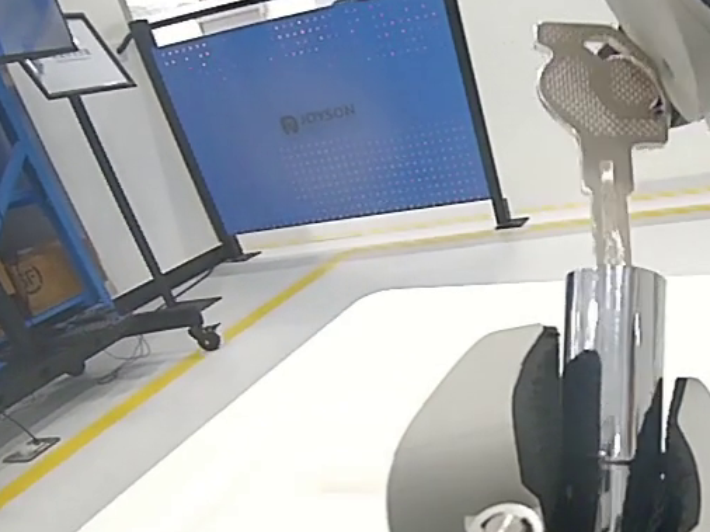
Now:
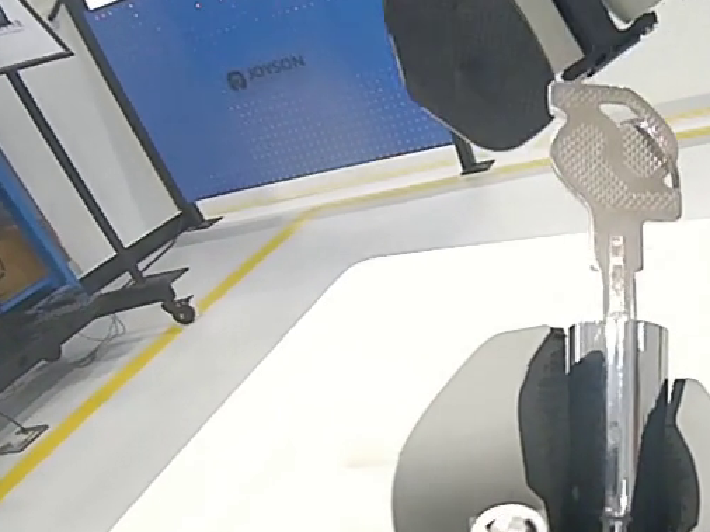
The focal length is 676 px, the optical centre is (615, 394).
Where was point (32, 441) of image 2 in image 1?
[42, 452]
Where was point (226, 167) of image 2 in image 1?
[270, 205]
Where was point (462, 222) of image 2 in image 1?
[489, 269]
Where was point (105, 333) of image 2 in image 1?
[130, 353]
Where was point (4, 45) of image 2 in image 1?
[70, 70]
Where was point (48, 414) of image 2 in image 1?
[61, 427]
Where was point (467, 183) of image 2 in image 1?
[501, 237]
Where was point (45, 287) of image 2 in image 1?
[79, 303]
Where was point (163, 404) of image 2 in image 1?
[175, 428]
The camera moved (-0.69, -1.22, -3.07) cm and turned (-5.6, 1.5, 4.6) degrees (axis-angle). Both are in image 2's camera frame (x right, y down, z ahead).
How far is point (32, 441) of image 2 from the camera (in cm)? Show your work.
Match in image 1: (42, 452)
Lens distortion: too large to triangulate
Depth ≈ 190.4 cm
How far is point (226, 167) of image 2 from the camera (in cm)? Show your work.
Match in image 1: (270, 205)
Lens distortion: too large to triangulate
Depth ≈ 324.7 cm
